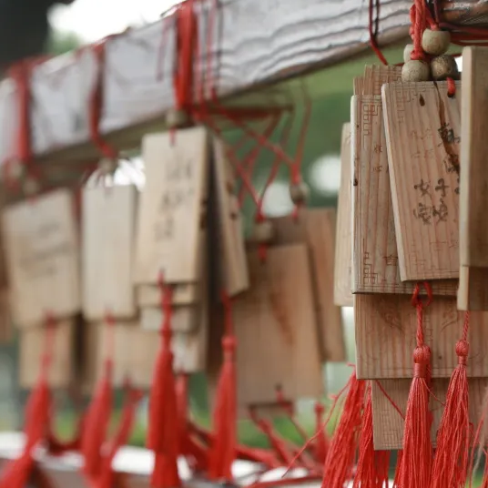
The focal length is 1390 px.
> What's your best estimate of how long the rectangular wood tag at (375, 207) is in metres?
0.110
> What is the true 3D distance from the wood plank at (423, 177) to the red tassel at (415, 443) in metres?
0.146
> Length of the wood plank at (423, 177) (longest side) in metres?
0.107
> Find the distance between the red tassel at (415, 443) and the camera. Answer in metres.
0.750
